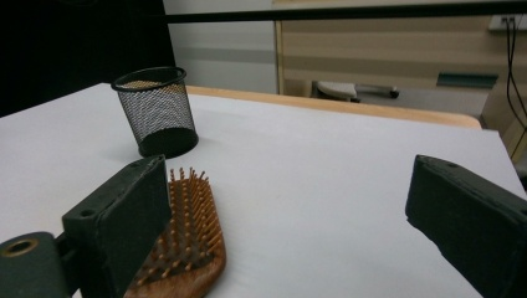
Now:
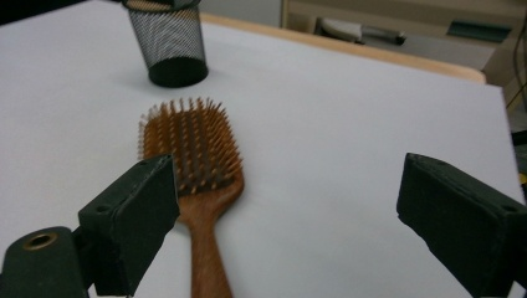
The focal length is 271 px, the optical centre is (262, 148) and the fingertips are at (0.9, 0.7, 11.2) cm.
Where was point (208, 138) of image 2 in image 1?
[185, 211]
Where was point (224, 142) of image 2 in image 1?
[203, 213]
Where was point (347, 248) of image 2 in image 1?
out of view
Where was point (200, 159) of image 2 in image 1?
[174, 236]
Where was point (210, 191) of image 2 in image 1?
[186, 273]
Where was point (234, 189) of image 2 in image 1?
[213, 268]
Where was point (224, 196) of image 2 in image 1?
[201, 277]
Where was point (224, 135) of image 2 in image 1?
[204, 207]
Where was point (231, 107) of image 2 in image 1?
[217, 174]
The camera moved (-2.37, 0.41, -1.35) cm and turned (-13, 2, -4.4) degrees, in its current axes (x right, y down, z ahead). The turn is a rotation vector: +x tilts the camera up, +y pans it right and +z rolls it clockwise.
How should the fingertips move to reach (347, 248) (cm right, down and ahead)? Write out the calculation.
Match in image 1: out of view, so can't triangulate
Depth by eye ~ 19.5 cm
Right of the camera = (x - centre x) * depth / focal length = (347 - 262) * 19.5 / 271 = 6.1 cm
Down from the camera = (y - centre y) * depth / focal length = (248 - 148) * 19.5 / 271 = 7.2 cm
Offset = (right, down, depth) - fingertips = (6.1, 7.2, 19.5) - (0.9, 0.7, 11.2) = (5.2, 6.5, 8.3) cm
Between the fingers? no
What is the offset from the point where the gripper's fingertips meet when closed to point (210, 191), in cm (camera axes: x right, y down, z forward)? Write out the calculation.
Match in image 1: (186, 273)
Lens distortion: small
Without the rotation = (186, 273) rotated by (13, -2, 4.4) degrees = (175, 199)
Shift in x = 175 - 210 = -35 px
Pixels from centre = 175 - 262 = -87 px
Depth = (focal length * move right - pixels from centre * move ahead) / shift = (271 * (-2.37) - (-87) * (-1.35)) / (-35) = (-642.27 - 117.45) / (-35) = -759.72 / (-35) = 21.7 cm
Right of the camera = (x - centre x) * depth / focal length = (210 - 262) * 21.7 / 271 = -4.2 cm
Down from the camera = (y - centre y) * depth / focal length = (191 - 148) * 21.7 / 271 = 3.4 cm
Offset = (right, down, depth) - fingertips = (-4.2, 3.4, 21.7) - (0.9, 0.7, 11.2) = (-5.1, 2.7, 10.5) cm
Between the fingers? no
